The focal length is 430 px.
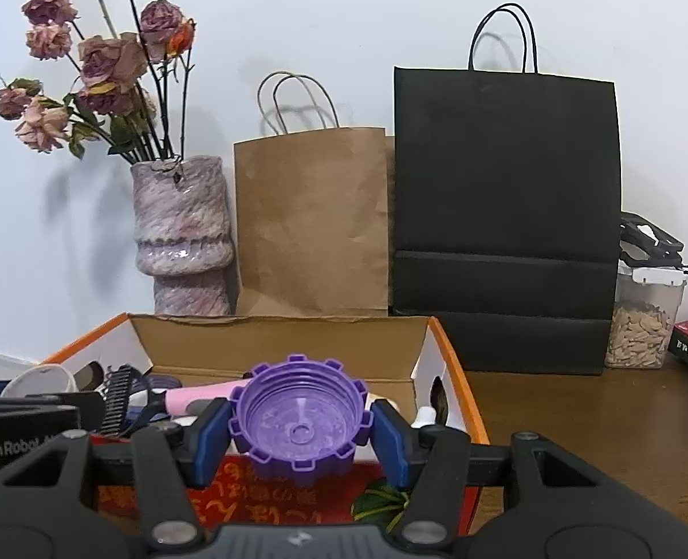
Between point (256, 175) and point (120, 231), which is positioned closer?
point (256, 175)

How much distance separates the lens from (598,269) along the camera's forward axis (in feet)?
1.318

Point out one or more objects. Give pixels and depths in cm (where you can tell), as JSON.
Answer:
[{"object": "clear container", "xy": [644, 318]}, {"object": "purple cap", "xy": [298, 426], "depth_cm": 14.1}]

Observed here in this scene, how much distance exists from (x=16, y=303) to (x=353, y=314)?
79.3 centimetres

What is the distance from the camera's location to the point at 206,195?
19.83 inches

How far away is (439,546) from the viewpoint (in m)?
0.052

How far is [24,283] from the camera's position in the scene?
73.8cm

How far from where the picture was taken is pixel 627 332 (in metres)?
0.417

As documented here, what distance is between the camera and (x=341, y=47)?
1.690 feet

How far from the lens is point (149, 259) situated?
498 millimetres

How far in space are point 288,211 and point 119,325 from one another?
24.2cm

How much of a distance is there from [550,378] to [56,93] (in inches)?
36.00

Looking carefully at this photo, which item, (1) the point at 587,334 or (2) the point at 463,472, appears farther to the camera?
(1) the point at 587,334

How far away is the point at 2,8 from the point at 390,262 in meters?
1.050

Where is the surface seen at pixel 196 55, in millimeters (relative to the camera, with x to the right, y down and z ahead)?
(-214, -344, 554)

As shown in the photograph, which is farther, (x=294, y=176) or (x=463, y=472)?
(x=294, y=176)

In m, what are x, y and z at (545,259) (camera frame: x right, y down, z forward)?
(0.213, -0.023, 0.416)

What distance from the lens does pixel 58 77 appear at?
60.9 cm
